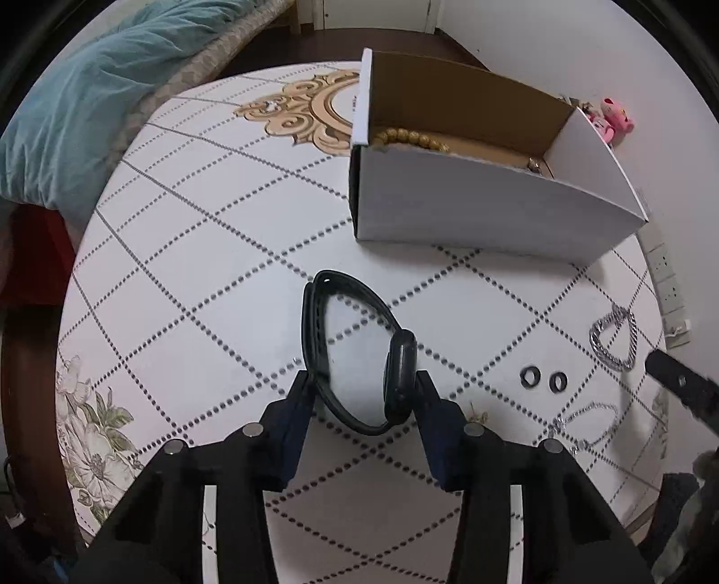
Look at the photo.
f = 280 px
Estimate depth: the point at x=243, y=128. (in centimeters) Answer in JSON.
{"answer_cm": 19.1}

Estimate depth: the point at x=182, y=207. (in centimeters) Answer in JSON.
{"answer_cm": 16.2}

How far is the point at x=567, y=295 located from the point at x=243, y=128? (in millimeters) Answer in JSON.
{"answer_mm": 291}

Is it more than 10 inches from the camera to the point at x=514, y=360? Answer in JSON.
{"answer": false}

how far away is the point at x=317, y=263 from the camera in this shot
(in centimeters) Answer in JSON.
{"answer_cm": 15.1}

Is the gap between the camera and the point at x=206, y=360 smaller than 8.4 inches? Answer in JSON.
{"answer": true}

